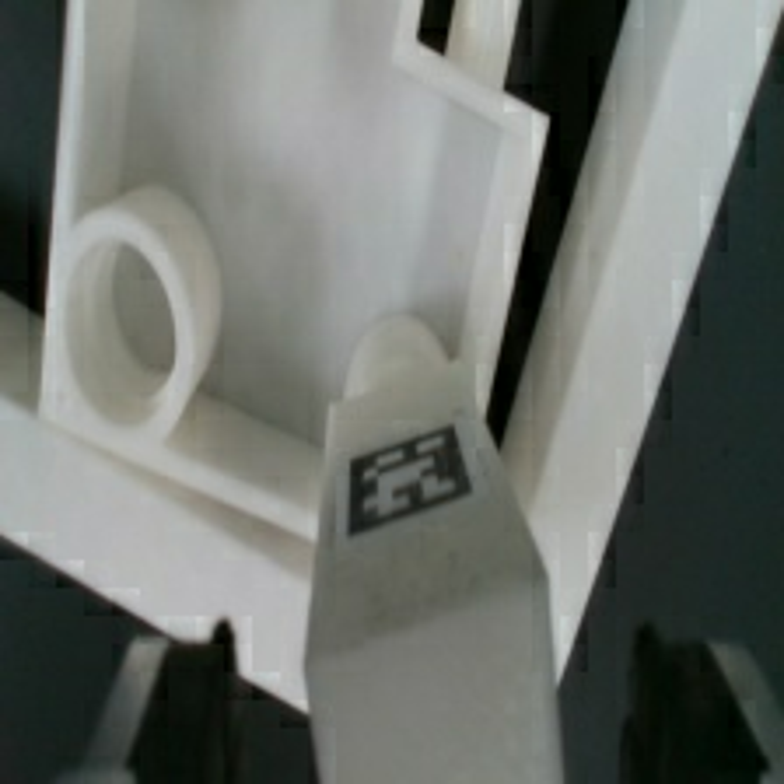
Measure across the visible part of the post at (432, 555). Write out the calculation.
True span ≈ 3.1 cm
Endpoints: (318, 565), (534, 548)
Span in pixels = √((534 − 318)² + (565 − 548)²) = 217 px
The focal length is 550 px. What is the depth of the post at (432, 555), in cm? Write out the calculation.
Depth = focal length × true span / span in pixels = 550 × 3.1 / 217 = 7.9 cm
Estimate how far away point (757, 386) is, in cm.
16.7
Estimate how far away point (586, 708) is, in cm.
18.5
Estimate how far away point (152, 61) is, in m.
0.142
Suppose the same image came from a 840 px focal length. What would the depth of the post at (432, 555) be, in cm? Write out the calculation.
Depth = focal length × true span / span in pixels = 840 × 3.1 / 217 = 12.0 cm
